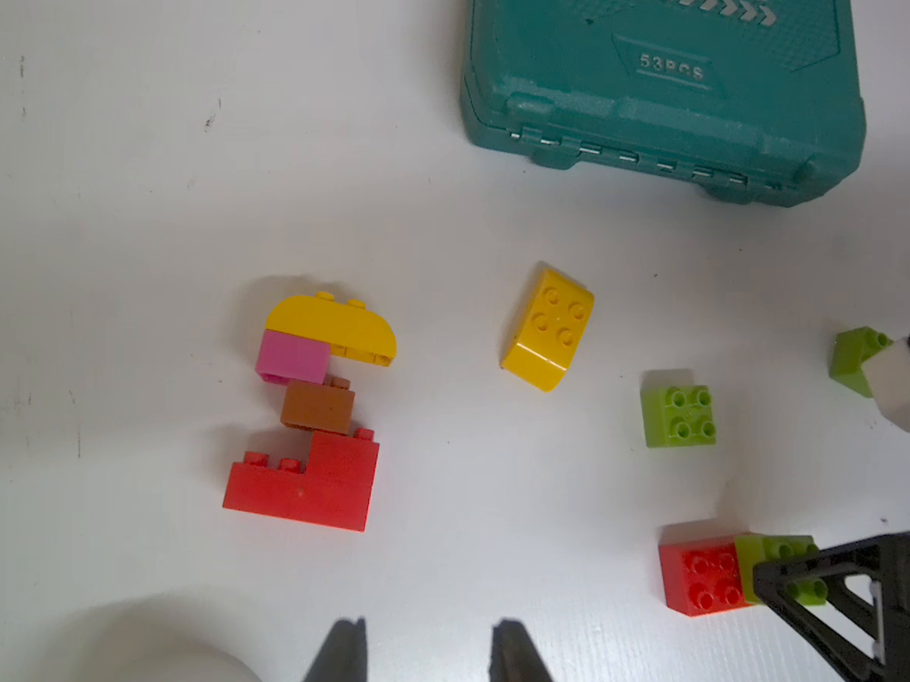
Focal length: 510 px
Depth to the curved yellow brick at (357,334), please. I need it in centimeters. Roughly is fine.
Close to 25 cm.
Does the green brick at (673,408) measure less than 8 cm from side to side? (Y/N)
Y
